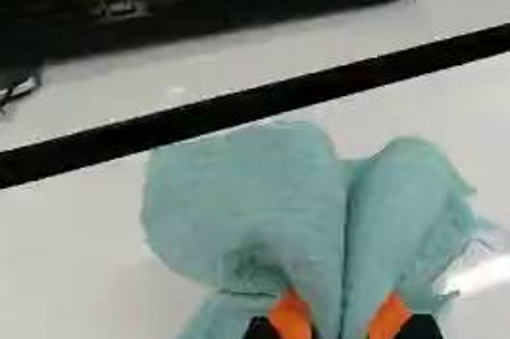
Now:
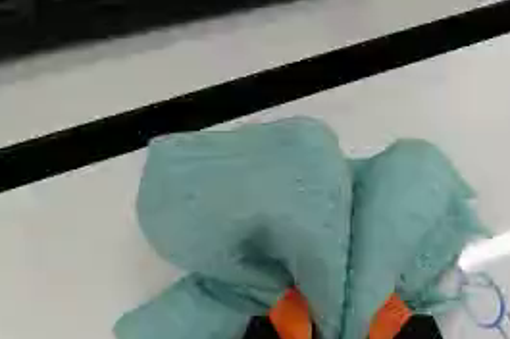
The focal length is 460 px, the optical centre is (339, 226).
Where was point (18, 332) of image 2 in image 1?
[141, 266]
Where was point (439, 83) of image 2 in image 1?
[485, 82]
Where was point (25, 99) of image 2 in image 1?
[134, 83]
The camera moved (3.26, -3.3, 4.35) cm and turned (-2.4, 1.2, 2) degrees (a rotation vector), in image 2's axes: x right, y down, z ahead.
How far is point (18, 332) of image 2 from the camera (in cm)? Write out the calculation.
In image 1: (141, 266)
Lens distortion: small
With the camera's turn undone = (141, 266) rotated by (2.4, -1.2, -2) degrees = (131, 254)
Disparity in x = 131 - 18 = 113 px
Pixels from centre = 131 - 339 = -208 px
Depth = (focal length * move right - pixels from centre * move ahead) / disparity = (460 * 3.26 - (-208) * 4.35) / 113 = (1499.6 - (-904.8)) / 113 = 2404.4 / 113 = 21.3 cm
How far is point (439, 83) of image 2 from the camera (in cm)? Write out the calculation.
In image 1: (485, 82)
Lens distortion: small
With the camera's turn undone = (485, 82) rotated by (2.4, -1.2, -2) degrees = (471, 57)
Disparity in x = 471 - 439 = 32 px
Pixels from centre = 471 - 339 = 132 px
Depth = (focal length * move right - pixels from centre * move ahead) / disparity = (460 * 3.26 - 132 * 4.35) / 32 = (1499.6 - 574.2) / 32 = 925.4 / 32 = 28.9 cm
